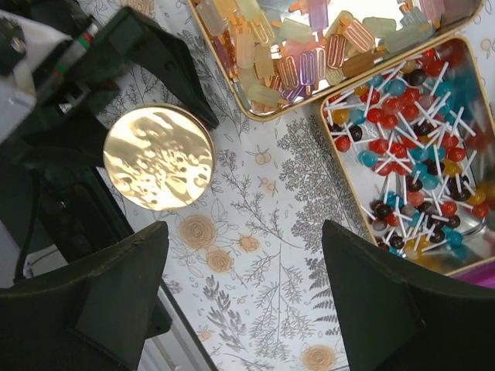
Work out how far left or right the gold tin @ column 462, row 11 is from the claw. right by 16.0 cm
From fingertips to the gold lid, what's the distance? about 10.8 cm
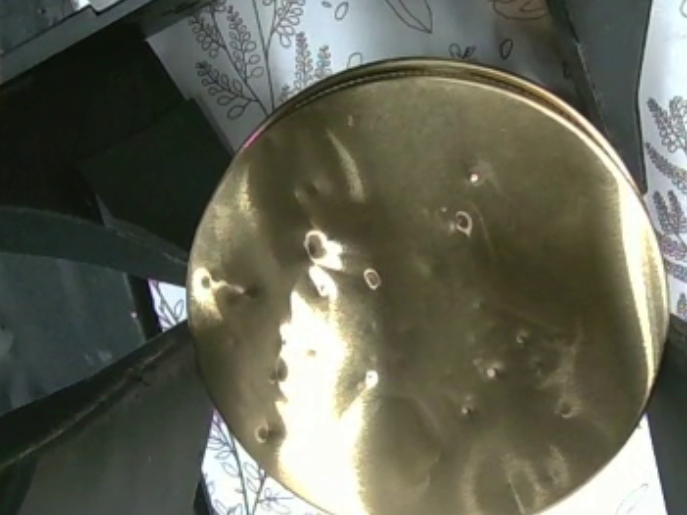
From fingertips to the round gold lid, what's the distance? about 2.6 cm
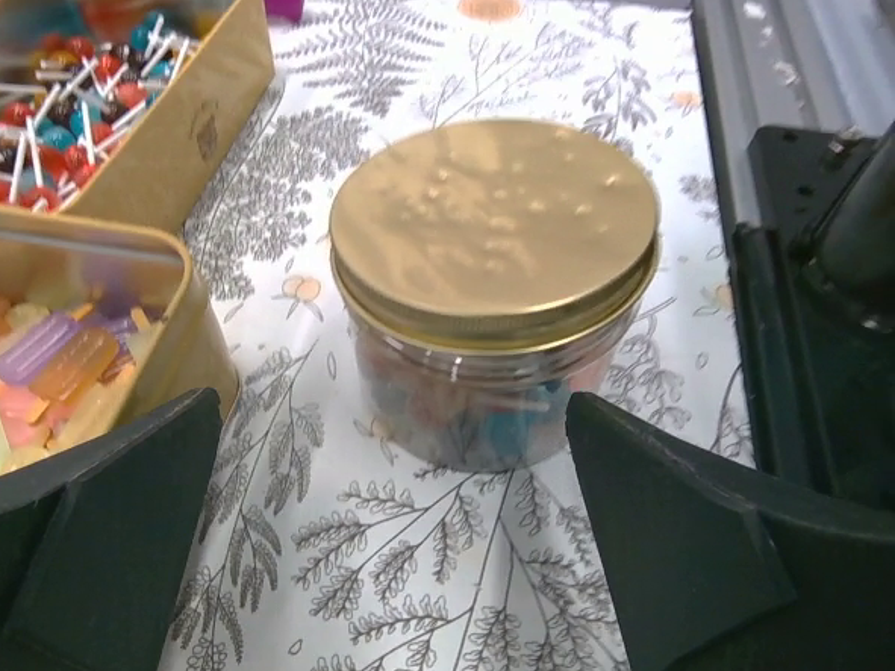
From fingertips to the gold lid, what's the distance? about 4.8 cm
